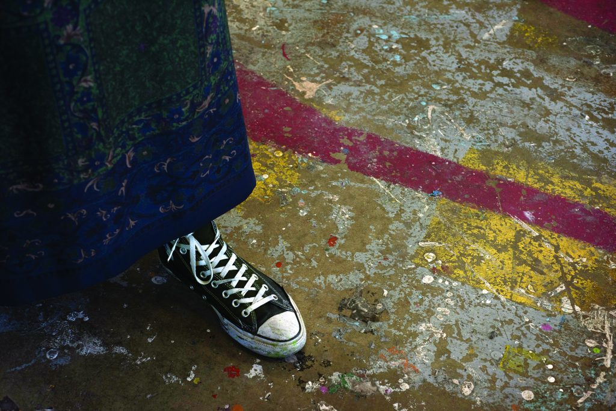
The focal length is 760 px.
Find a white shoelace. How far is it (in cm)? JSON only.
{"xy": [222, 271], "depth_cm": 107.4}
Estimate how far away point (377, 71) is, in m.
1.55
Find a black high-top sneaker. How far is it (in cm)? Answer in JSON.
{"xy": [237, 292], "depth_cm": 106.6}
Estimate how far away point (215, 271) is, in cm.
107.4
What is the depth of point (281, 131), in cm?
139.7
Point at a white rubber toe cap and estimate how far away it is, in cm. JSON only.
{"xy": [280, 327], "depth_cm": 104.3}
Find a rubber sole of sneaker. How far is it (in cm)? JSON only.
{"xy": [258, 340], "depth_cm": 104.9}
